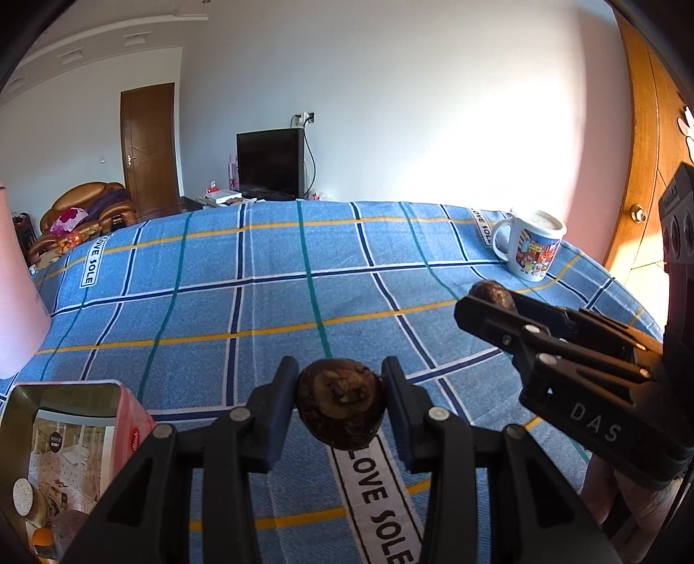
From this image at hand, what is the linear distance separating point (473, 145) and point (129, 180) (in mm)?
4259

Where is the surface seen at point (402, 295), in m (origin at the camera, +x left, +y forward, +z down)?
(-0.068, 0.281, -0.001)

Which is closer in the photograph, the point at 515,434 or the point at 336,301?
the point at 515,434

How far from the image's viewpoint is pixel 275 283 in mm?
284

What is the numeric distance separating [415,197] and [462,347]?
1143 millimetres

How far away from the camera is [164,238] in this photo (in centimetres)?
28.7

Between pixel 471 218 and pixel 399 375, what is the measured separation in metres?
0.399

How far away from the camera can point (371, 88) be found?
1054 millimetres

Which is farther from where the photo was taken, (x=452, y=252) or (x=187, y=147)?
(x=187, y=147)

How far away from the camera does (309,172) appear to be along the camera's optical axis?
1.568 m

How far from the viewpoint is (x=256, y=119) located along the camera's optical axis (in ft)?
5.649

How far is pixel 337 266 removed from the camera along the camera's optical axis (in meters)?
0.312

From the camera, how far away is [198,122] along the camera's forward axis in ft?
8.006

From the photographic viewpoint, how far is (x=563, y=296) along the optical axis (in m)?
0.298

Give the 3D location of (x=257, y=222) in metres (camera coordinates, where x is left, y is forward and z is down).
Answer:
(0.105, 0.320, -0.095)

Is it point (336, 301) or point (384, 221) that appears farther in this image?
point (384, 221)

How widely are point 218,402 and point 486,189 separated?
1186 millimetres

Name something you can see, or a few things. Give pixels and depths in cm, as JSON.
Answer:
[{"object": "pink tin", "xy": [130, 417], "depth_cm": 10.3}]
